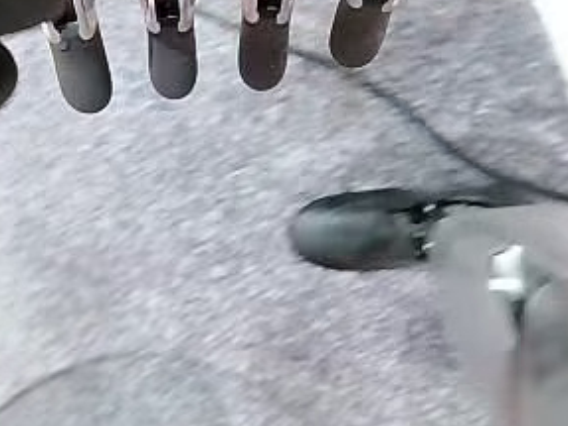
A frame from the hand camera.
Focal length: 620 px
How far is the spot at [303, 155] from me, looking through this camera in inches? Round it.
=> 22 inches.
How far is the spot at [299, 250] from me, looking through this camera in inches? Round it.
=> 22 inches.
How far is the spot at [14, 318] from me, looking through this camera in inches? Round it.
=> 24 inches.
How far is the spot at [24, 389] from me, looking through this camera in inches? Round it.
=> 24 inches.
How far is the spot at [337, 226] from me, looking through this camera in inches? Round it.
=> 22 inches.
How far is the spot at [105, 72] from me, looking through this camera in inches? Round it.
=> 6 inches.
